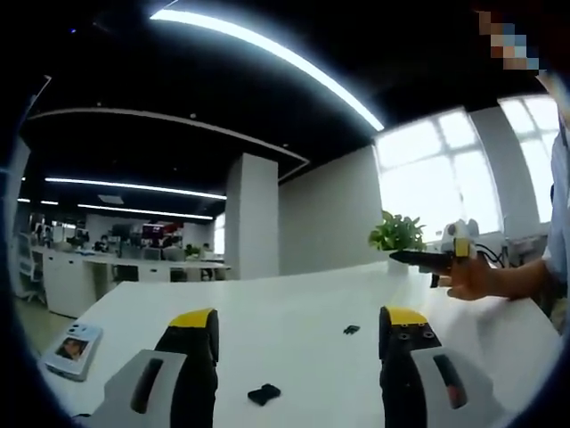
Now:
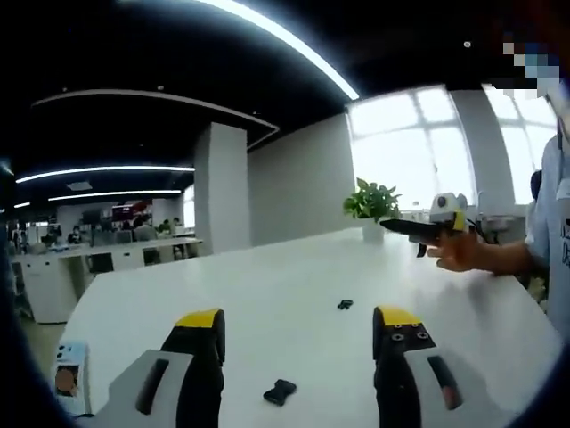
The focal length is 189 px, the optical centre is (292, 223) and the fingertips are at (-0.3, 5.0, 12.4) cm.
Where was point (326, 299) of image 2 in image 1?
[334, 324]
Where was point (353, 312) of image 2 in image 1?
[356, 336]
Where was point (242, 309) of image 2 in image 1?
[252, 326]
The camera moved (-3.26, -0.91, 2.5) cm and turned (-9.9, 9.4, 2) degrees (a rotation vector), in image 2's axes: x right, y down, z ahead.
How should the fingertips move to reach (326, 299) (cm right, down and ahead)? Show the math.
In image 1: (334, 324)
Lens distortion: too large to triangulate
Depth by eye ≈ 32.7 cm
Right of the camera ≈ 6.3 cm
Down from the camera ≈ 14.1 cm
Offset = (right, down, depth) − fingertips = (6.3, 14.1, 32.7) − (-0.3, 5.0, 12.4) = (6.6, 9.1, 20.3) cm
Between the fingers? no
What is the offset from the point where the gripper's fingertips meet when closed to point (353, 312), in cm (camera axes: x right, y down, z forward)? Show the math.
In image 1: (356, 336)
Lens distortion: too large to triangulate
Depth by eye ≈ 26.3 cm
Right of the camera ≈ 9.5 cm
Down from the camera ≈ 14.1 cm
Offset = (right, down, depth) − fingertips = (9.5, 14.1, 26.3) − (-0.3, 5.0, 12.4) = (9.8, 9.1, 13.9) cm
Between the fingers? no
